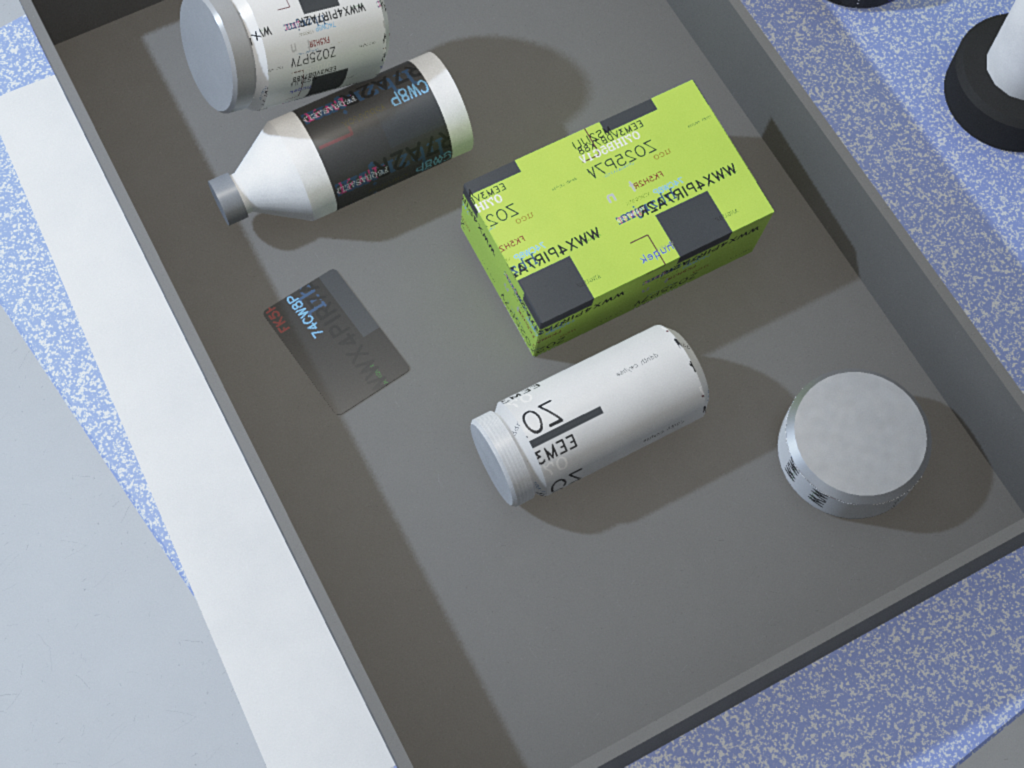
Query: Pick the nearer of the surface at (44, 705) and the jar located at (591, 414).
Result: The nearer one is the jar located at (591, 414).
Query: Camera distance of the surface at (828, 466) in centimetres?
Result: Close to 84.7 centimeters.
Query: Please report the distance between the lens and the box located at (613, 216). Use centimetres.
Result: Looks like 87.4 centimeters.
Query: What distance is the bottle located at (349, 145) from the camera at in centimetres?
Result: Its depth is about 89.3 centimeters.
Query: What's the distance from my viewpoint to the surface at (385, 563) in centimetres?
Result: Close to 85.7 centimeters.
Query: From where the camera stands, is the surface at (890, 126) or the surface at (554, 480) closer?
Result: The surface at (554, 480) is nearer the lens.
